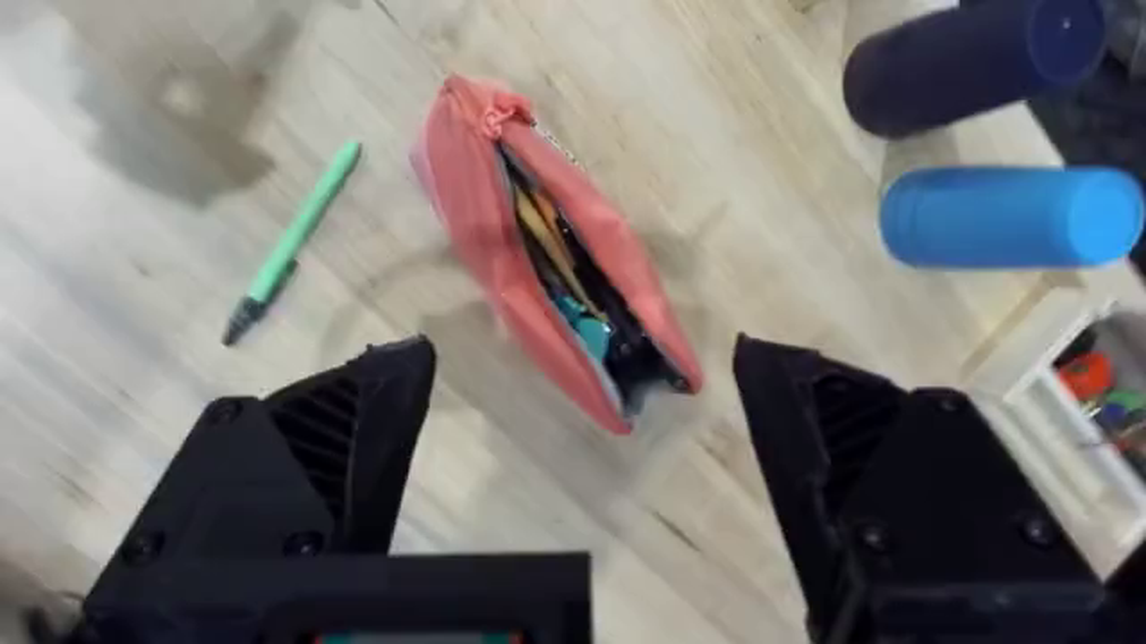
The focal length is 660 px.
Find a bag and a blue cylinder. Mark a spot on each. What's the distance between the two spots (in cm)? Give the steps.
Bag: pixel (557, 269), depth ≈ 40.7 cm
Blue cylinder: pixel (1003, 213), depth ≈ 38.7 cm
Difference across the image ≈ 26.7 cm
Depth difference = 40.7 − 38.7 = 2.0 cm
Distance = √(difference across the image² + depth difference²) = √(26.7² + 2.0²) = 26.8 cm
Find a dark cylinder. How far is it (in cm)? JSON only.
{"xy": [969, 65], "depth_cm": 37.4}
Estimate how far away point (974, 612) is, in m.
0.100
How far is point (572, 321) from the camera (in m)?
0.411
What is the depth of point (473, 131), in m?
0.330
